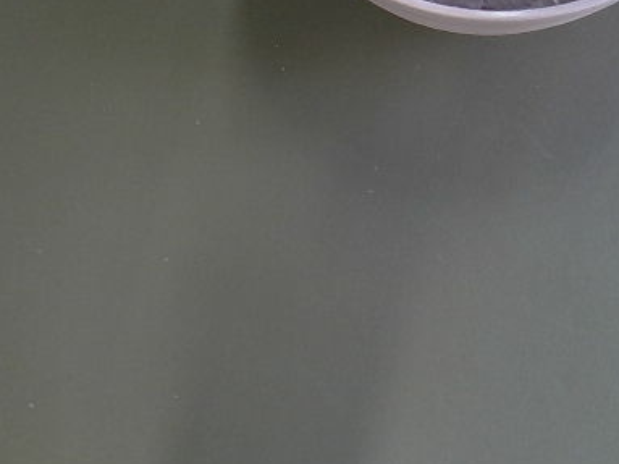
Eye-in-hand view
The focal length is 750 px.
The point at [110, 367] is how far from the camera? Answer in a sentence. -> The camera is 36.3 cm from the point at [110, 367].
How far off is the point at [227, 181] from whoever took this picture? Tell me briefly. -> Depth: 36.1 cm.
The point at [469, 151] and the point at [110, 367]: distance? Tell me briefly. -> ~19.8 cm
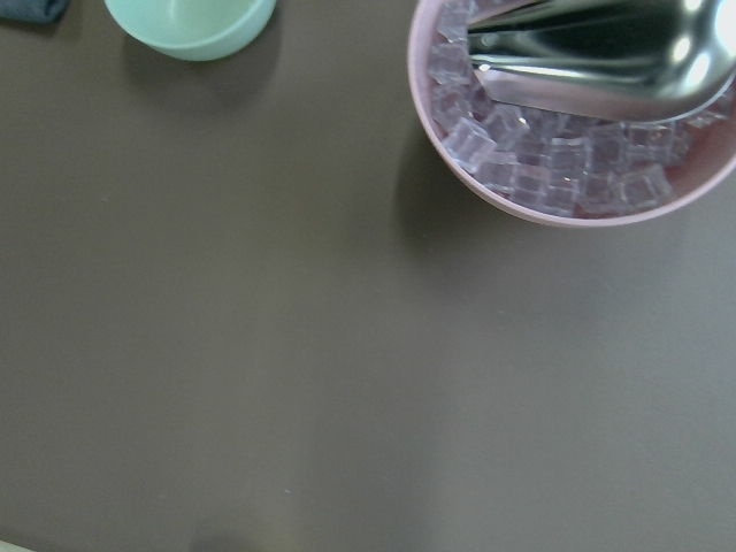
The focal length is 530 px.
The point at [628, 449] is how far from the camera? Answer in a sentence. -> The camera is 35.6 cm from the point at [628, 449].
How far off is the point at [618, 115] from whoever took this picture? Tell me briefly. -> Depth: 30.7 cm.
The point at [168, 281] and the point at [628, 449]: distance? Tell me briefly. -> ~35.1 cm
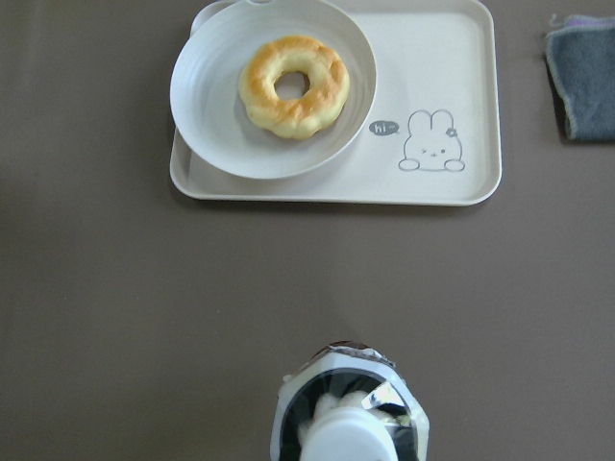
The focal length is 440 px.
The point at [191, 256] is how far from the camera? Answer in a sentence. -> The camera is 41.2 cm from the point at [191, 256].
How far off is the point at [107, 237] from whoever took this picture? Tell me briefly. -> Depth: 42.5 cm.
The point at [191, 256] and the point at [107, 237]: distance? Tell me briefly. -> ~8.7 cm
